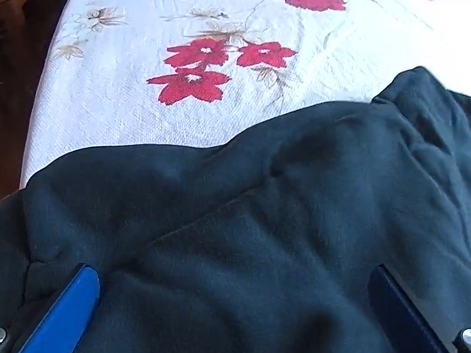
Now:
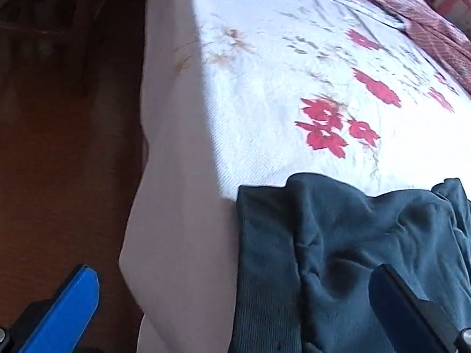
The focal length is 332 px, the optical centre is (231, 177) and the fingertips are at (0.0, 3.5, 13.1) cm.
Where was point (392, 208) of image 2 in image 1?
[247, 154]
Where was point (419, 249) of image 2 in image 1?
[310, 205]
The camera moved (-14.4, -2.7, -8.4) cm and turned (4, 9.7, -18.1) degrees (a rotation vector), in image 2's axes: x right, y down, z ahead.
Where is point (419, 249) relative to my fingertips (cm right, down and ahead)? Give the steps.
Match in image 1: (310, 205)
Lens distortion: too large to triangulate
Depth by eye ≈ 22.5 cm
Right of the camera ≈ 14.6 cm
Down from the camera ≈ 5.6 cm
From the fingertips = (right, down, depth) - fingertips = (14.6, 5.6, 22.5) - (0.0, 3.5, 13.1) = (14.6, 2.1, 9.4) cm
Between the fingers? no
